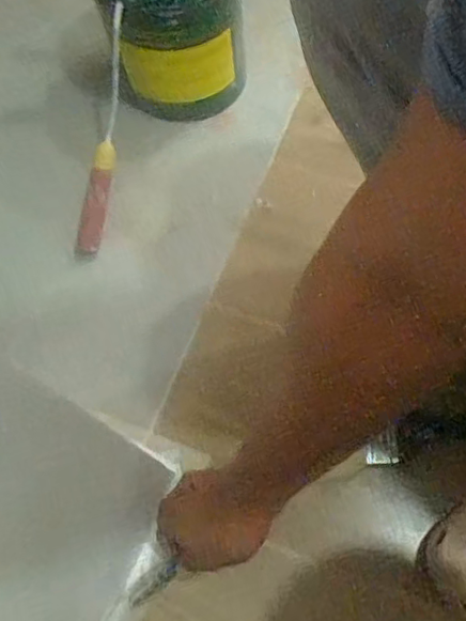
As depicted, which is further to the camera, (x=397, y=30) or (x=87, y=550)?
(x=87, y=550)

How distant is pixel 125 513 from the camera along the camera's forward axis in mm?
731

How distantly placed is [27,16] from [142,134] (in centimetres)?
23.5

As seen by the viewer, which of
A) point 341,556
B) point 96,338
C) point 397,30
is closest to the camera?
point 397,30

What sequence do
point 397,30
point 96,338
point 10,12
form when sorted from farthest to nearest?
1. point 10,12
2. point 96,338
3. point 397,30

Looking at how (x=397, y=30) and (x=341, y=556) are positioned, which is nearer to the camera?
(x=397, y=30)

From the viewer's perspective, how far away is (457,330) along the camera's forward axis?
1.088ft

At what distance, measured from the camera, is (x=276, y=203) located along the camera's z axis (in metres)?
0.741

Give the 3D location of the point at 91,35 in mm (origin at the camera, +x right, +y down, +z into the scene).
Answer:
(-201, -397, 874)

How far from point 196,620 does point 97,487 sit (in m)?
0.186

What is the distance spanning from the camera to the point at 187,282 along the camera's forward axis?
2.388ft

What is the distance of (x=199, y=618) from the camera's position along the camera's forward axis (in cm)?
60.8

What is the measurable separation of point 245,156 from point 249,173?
0.027 metres

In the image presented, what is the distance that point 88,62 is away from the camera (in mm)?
875

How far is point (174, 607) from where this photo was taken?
609mm

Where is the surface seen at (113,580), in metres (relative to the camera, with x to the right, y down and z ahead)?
(-0.113, 0.263, 0.693)

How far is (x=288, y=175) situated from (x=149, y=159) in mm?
178

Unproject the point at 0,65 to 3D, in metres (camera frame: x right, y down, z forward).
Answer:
(-0.301, -0.325, 0.822)

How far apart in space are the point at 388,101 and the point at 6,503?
0.561 metres

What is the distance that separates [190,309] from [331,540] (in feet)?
0.910

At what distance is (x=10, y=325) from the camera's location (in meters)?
0.721

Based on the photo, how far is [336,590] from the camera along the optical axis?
617 mm

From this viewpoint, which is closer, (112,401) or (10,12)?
(112,401)
